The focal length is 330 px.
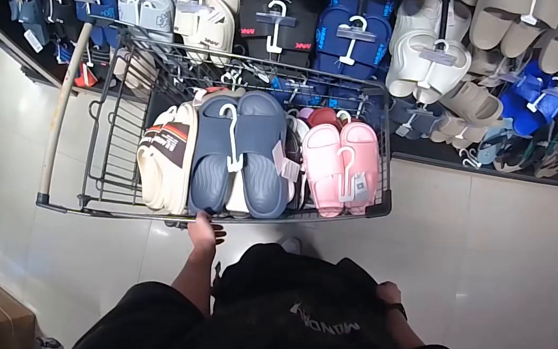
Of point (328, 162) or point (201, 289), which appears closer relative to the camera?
point (201, 289)

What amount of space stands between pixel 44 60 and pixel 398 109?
168.2 cm

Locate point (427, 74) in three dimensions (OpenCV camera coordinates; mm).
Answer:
(408, -261, 790)

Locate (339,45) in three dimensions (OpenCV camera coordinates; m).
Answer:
(0.160, -0.340, 0.803)

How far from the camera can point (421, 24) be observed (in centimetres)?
74.6

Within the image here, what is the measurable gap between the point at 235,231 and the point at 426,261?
919 millimetres

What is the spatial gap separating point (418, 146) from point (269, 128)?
1.121 metres

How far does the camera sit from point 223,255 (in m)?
1.283

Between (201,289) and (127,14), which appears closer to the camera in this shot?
(201,289)

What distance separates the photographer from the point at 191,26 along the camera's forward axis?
0.811 m

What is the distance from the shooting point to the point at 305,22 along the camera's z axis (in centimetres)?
78.6

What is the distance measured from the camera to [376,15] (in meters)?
0.771

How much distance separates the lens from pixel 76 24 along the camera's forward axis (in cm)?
91.4

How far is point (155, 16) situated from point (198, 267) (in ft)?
2.307

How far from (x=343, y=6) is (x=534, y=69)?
2.132 feet

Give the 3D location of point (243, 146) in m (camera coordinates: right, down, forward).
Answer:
(-0.076, -0.060, 0.695)

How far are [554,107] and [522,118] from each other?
132 millimetres

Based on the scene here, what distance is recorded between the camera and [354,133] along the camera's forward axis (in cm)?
83.0

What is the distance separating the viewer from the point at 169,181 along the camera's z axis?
2.424 feet

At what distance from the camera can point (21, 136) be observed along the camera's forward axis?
159.9cm
